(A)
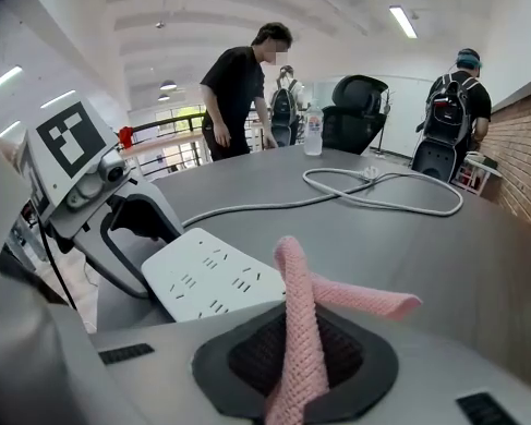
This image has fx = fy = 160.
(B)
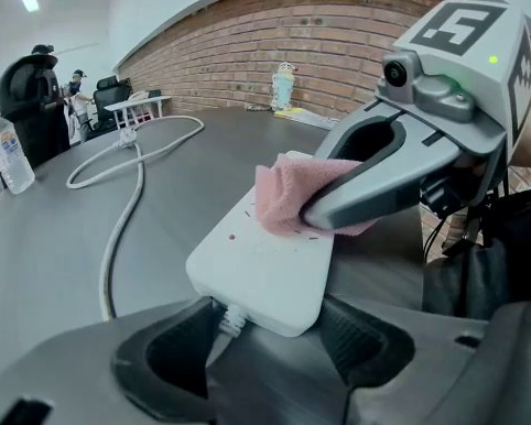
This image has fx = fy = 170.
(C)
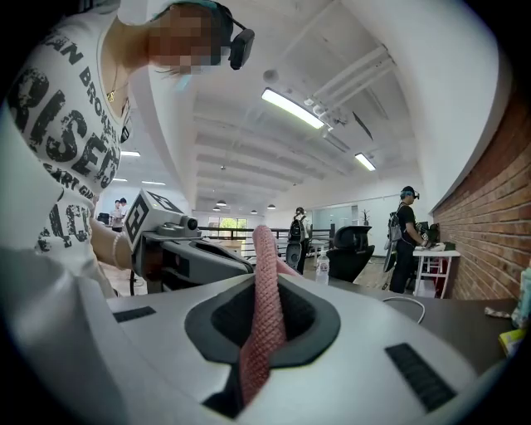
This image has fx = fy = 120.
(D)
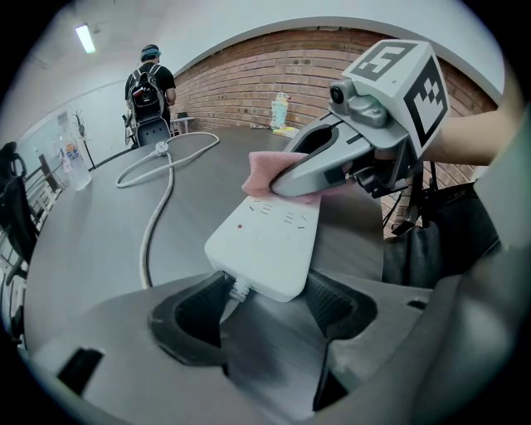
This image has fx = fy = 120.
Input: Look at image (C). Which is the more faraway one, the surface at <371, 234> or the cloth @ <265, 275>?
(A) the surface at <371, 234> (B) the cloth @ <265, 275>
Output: A
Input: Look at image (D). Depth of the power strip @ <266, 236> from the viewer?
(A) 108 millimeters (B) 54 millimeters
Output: A
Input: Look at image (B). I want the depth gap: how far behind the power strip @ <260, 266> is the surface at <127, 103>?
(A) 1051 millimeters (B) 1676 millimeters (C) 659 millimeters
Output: A
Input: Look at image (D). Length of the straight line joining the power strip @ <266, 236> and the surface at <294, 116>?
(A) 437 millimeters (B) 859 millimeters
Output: B
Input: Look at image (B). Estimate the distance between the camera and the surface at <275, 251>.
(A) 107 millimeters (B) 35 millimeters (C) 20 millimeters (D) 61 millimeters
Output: A
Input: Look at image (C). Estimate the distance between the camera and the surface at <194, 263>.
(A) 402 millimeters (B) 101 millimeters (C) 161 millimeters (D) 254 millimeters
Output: B
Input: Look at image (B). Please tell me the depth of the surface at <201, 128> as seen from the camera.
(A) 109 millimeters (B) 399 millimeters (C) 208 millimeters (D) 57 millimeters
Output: B
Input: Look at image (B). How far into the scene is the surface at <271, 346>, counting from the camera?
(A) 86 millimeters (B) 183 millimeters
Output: A
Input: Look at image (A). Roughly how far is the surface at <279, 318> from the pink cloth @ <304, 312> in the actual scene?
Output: 14 millimeters
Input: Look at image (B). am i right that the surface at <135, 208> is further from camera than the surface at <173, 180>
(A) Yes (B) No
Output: B
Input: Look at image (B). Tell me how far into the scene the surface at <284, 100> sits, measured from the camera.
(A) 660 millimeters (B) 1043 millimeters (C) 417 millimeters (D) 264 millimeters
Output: A
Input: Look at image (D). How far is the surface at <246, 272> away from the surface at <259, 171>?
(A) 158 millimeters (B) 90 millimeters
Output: B
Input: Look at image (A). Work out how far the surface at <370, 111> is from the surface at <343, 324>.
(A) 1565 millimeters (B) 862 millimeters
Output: B
